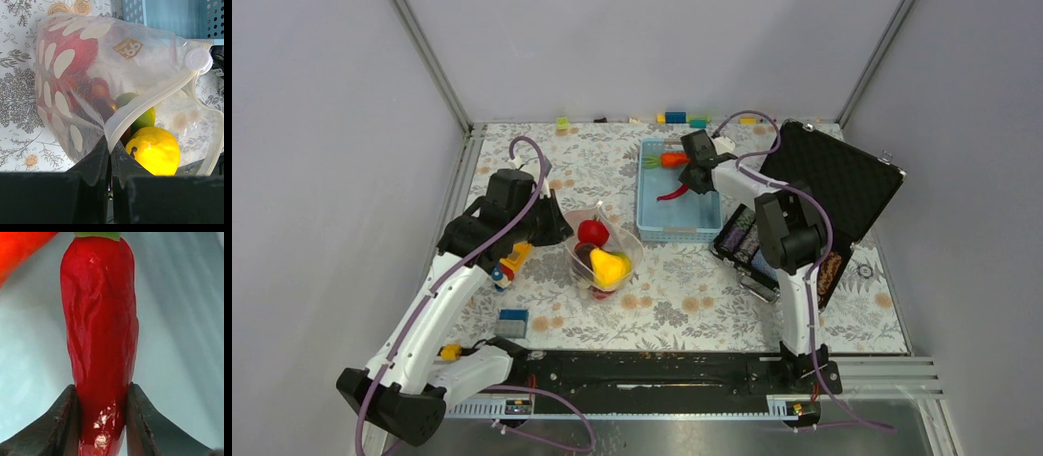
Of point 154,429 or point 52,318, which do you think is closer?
point 154,429

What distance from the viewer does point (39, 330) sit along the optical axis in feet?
0.603

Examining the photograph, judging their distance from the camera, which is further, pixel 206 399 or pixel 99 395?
pixel 206 399

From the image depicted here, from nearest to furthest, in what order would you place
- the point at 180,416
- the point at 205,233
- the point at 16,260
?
the point at 16,260 → the point at 205,233 → the point at 180,416

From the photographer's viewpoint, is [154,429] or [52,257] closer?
[154,429]

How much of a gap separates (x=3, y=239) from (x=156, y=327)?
8.1 centimetres

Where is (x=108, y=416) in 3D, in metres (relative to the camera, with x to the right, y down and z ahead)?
(-0.002, 0.028, 0.126)

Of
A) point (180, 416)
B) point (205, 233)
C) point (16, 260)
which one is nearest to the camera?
point (16, 260)

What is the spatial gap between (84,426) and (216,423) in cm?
7.1

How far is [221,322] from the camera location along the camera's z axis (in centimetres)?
15.0

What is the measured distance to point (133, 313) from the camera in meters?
0.118

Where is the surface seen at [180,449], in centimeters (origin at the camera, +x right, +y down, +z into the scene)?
(1.6, 2.5, 7.6)

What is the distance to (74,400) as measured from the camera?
121 mm

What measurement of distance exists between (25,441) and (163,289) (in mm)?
100

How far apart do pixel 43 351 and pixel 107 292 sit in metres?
0.090

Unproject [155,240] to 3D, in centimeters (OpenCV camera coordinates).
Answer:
(2.0, -4.7, 15.1)

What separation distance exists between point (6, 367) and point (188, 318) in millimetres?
112

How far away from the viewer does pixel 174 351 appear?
16.0cm

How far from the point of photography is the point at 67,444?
0.092 metres

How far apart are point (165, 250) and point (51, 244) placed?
5.9 cm

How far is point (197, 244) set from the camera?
0.146 metres

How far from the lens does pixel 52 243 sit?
0.555ft

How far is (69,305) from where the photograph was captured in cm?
11.3
